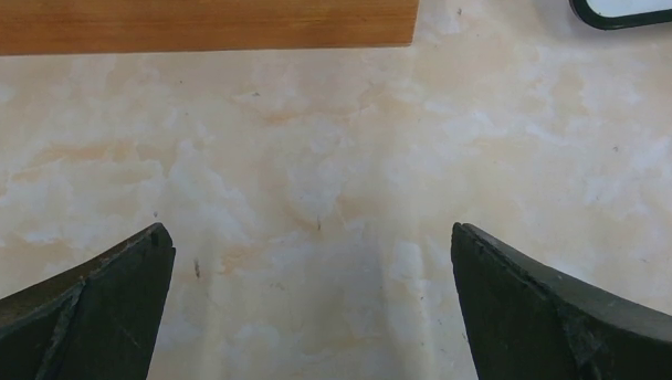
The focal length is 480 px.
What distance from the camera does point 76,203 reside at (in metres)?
0.219

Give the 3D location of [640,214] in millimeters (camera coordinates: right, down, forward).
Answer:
(127, 10, 206)

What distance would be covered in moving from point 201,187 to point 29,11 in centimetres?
12.5

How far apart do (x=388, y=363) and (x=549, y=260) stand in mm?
78

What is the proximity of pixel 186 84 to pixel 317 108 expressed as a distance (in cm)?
7.1

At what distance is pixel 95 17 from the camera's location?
0.227 m

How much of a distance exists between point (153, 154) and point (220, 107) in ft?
0.132

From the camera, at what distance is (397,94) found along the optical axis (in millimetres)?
235

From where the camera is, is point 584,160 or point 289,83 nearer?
point 584,160

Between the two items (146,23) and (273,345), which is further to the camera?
(146,23)

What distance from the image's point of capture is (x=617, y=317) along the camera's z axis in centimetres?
8.0

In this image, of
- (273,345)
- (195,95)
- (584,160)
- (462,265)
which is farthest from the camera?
(195,95)

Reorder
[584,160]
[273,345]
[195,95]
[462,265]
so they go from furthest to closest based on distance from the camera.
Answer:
[195,95] → [584,160] → [273,345] → [462,265]

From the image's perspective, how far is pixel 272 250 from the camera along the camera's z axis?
20.6 centimetres

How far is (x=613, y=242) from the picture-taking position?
0.201m

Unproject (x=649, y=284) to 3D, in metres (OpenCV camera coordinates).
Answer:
(0.123, 0.037, 0.194)

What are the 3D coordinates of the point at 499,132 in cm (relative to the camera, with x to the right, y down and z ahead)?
(7.5, -2.7, 22.4)

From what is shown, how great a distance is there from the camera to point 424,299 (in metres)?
0.195

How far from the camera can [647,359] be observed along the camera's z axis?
0.066 meters

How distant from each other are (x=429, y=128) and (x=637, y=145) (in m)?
0.092

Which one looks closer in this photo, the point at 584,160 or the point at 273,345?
the point at 273,345

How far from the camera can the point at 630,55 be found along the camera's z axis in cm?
23.8

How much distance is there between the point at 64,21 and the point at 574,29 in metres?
0.260
